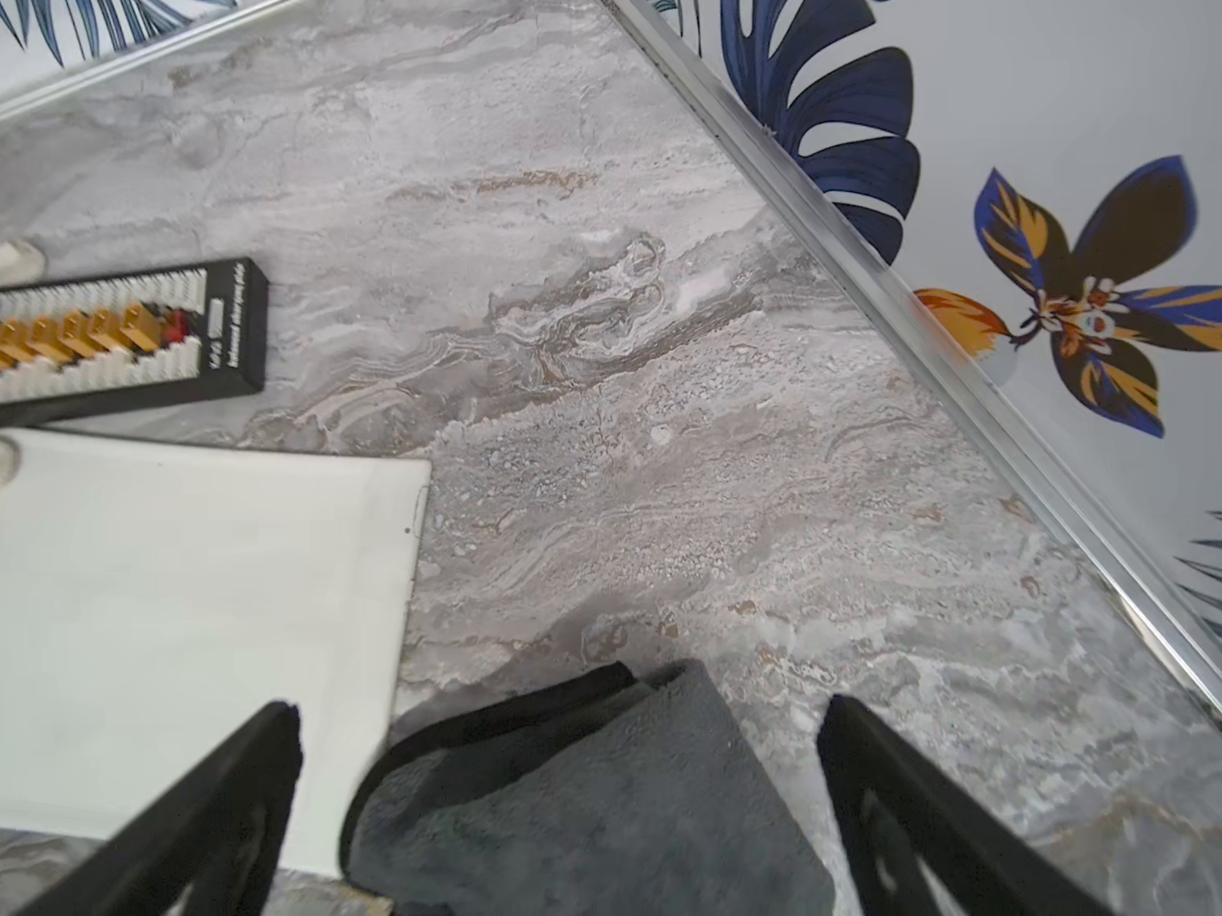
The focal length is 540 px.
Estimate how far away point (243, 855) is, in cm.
8.1
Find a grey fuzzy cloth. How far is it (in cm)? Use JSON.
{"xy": [587, 798], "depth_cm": 20.7}
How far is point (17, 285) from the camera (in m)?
0.283
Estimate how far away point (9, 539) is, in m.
0.251
